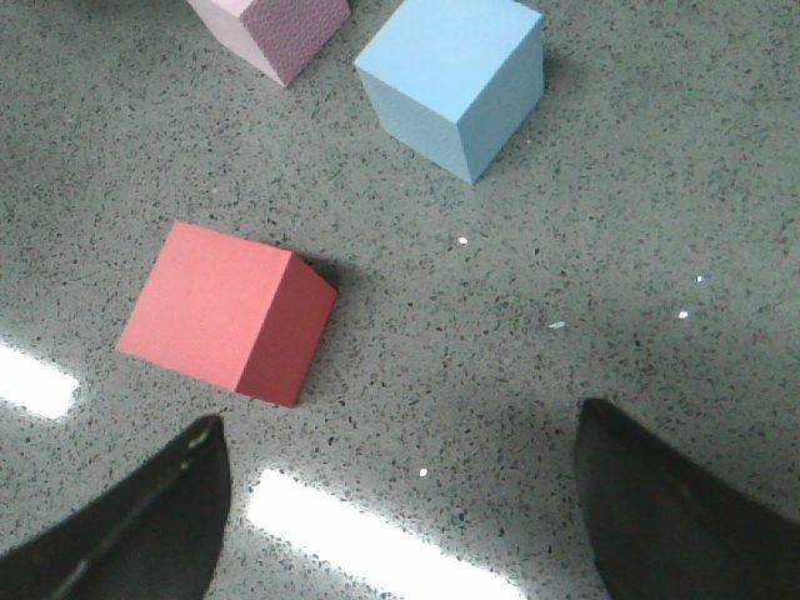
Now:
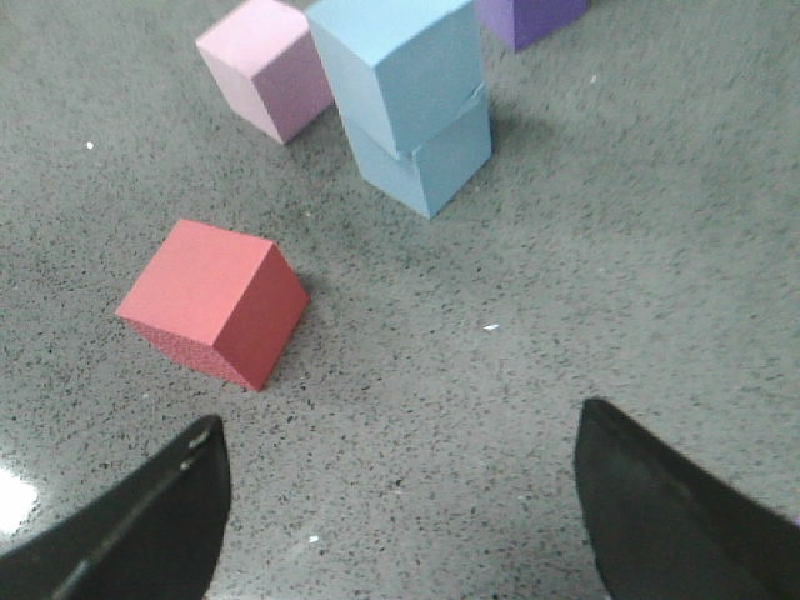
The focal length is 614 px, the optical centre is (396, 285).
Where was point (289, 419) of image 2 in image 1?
[330, 440]
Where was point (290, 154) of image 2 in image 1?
[295, 100]
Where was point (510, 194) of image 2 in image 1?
[571, 148]
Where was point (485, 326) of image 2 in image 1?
[549, 325]
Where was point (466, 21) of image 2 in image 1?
out of view
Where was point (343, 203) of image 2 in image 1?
[365, 165]
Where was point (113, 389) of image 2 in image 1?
[129, 404]
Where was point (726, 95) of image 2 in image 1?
out of view
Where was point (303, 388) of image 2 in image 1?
[341, 402]
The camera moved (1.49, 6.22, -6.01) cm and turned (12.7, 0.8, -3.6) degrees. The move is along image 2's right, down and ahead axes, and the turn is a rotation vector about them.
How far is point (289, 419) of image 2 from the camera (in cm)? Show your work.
Match in image 1: (330, 440)
Lens distortion: small
With the camera's turn undone = (330, 440) rotated by (-12.7, -0.8, 3.6) degrees = (300, 591)
Disparity in y = 591 − 419 = 172 px
Pixels from centre = 591 − 285 = 306 px
Depth = (focal length × move down − pixels from centre × move ahead) / disparity = (614 × 6.22 − 306 × (-6.01)) / 172 = (3819.08 − (-1839.06)) / 172 = 5658.14 / 172 = 32.9 cm
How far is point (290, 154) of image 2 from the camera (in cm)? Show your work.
Match in image 1: (295, 100)
Lens distortion: small
With the camera's turn undone = (295, 100) rotated by (-12.7, -0.8, 3.6) degrees = (298, 235)
Disparity in y = 235 − 154 = 81 px
Pixels from centre = 235 − 285 = -50 px
Depth = (focal length × move down − pixels from centre × move ahead) / disparity = (614 × 6.22 − (-50) × (-6.01)) / 81 = (3819.08 − 300.5) / 81 = 3518.58 / 81 = 43.4 cm
